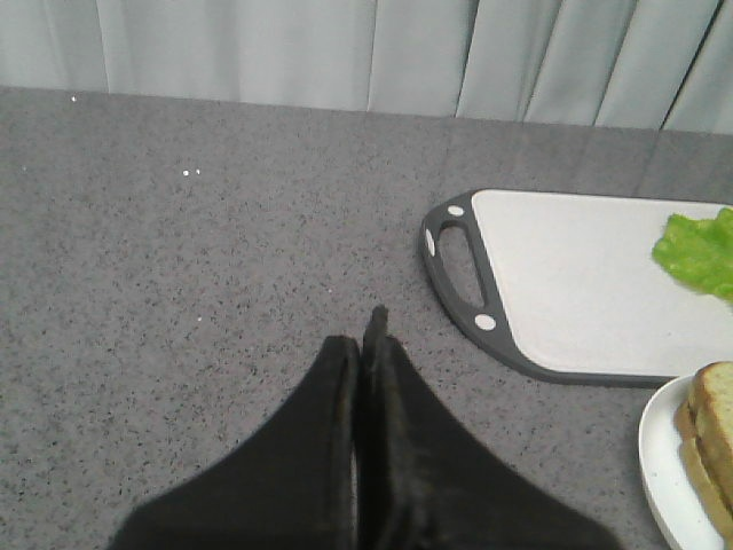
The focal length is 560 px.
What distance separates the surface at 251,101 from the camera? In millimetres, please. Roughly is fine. 707 mm
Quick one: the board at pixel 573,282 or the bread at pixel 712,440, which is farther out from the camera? The board
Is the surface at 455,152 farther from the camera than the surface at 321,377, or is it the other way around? The surface at 455,152
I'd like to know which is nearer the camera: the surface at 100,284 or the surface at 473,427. The surface at 473,427
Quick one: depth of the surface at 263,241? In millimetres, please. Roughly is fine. 483 mm
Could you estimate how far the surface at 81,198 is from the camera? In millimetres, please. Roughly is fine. 507 mm
